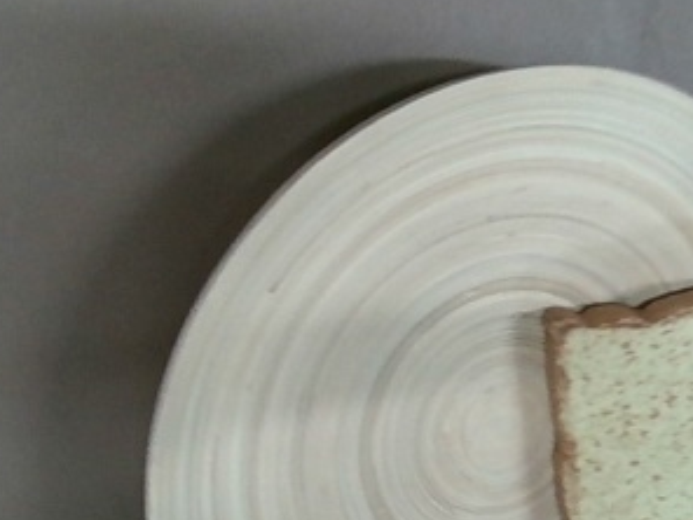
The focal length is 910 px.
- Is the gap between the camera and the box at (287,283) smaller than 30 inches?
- No box in view.
